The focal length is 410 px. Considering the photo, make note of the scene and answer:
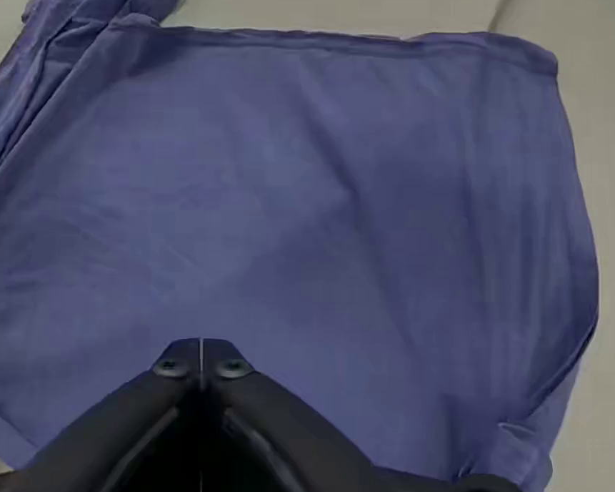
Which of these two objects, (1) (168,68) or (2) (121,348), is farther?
(1) (168,68)

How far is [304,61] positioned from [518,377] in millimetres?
252

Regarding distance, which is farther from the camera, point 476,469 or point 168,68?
point 168,68

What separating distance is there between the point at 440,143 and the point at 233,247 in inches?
5.67

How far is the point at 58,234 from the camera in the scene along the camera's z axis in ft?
0.789

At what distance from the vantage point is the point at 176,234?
0.780 feet

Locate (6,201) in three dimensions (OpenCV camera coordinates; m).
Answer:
(-0.227, -0.026, 0.250)

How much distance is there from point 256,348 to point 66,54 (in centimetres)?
30.5

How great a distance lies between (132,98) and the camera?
0.287 metres

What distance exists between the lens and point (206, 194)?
24.7cm

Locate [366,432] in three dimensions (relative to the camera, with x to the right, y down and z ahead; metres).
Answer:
(0.033, 0.093, 0.194)

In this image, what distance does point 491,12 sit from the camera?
0.300m

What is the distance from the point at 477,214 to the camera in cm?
22.8

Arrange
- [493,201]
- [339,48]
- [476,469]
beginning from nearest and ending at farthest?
[476,469]
[493,201]
[339,48]

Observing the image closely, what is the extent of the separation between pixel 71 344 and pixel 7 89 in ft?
0.869

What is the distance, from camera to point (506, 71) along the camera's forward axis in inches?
10.54

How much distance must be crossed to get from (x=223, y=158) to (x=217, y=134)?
0.84 inches

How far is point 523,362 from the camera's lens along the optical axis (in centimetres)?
19.5

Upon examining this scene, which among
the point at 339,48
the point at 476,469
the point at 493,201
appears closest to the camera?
the point at 476,469

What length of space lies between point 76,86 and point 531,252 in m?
0.351

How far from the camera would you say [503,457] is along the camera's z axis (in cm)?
17.9

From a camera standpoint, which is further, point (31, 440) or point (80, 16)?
point (80, 16)

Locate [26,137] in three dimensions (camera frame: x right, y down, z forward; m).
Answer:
(-0.221, -0.081, 0.260)
